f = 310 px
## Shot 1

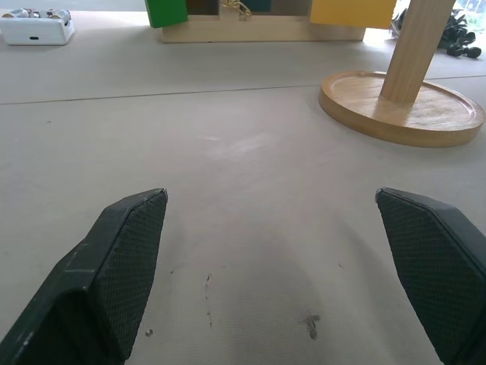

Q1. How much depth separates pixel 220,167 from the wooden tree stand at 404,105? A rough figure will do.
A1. around 6 centimeters

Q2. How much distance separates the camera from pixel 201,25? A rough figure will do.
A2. around 36 centimeters

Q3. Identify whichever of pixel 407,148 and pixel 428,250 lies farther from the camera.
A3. pixel 407,148

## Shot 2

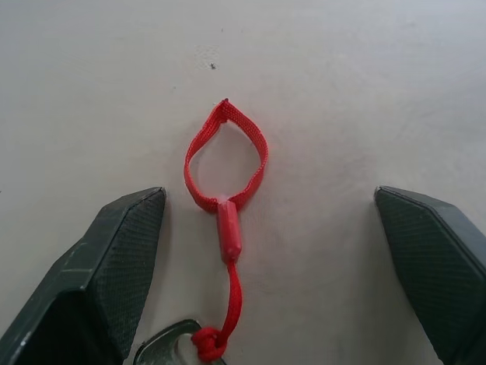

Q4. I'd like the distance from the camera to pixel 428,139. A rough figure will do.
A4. around 11 centimeters

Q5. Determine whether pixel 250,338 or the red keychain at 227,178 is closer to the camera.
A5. pixel 250,338

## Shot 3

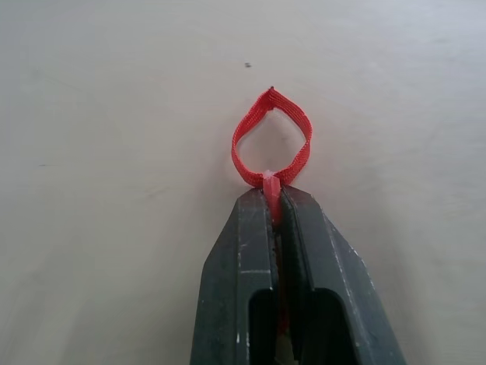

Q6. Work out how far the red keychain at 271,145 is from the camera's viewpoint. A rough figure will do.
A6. around 12 centimeters

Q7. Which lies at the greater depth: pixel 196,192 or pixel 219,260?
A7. pixel 196,192

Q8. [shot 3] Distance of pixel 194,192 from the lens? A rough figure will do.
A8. around 11 centimeters

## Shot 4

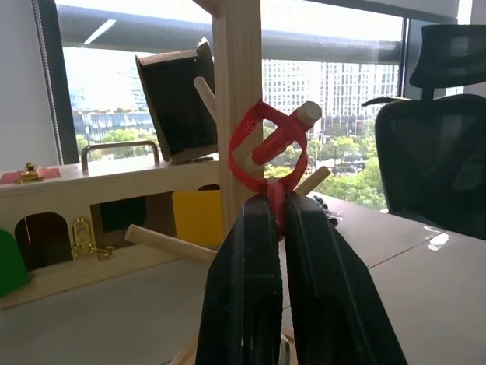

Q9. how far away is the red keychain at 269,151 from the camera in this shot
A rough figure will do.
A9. around 10 centimeters

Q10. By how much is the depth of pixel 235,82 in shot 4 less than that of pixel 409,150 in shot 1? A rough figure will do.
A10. 8 centimeters

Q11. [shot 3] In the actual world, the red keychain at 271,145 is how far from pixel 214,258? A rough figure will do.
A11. around 6 centimeters

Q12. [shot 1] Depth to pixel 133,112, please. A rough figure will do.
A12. around 23 centimeters

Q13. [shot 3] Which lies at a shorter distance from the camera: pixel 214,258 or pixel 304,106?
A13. pixel 214,258

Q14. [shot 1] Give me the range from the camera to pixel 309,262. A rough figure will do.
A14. around 13 centimeters

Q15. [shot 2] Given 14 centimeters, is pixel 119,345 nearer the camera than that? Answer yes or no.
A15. yes

